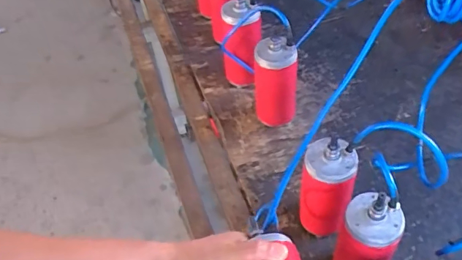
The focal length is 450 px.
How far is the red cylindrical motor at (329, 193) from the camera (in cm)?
67.9
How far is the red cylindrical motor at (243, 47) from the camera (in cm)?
90.5
